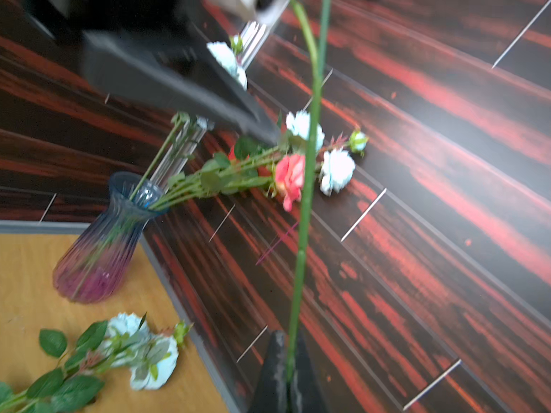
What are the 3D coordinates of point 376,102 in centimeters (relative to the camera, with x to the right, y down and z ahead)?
(18.3, -17.5, 42.9)

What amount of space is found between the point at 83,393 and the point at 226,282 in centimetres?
27.5

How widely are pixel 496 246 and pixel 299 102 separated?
40.9cm

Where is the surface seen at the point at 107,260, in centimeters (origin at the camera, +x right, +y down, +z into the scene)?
(-30.2, 9.1, 43.5)

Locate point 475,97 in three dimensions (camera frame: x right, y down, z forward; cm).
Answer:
(30.6, -15.5, 35.9)

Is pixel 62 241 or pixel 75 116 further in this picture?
pixel 62 241

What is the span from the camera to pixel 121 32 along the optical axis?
0.351ft

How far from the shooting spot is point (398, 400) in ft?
1.201

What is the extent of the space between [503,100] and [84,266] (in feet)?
2.355

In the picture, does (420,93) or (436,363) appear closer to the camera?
(436,363)

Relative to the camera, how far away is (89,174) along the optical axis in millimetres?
558

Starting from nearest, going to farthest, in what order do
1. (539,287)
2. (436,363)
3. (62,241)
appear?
1. (539,287)
2. (436,363)
3. (62,241)

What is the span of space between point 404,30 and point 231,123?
0.469 meters

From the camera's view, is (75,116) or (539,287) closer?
(539,287)

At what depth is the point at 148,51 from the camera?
109 millimetres

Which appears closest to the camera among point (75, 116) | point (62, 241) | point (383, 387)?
point (383, 387)

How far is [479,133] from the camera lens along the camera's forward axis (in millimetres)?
351

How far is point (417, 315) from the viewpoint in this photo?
36.5 cm

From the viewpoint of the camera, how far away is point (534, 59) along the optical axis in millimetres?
331

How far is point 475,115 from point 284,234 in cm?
36.2

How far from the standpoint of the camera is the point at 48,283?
1.417ft

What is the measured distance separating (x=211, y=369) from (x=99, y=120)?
54.1 centimetres

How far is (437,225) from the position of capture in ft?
1.197
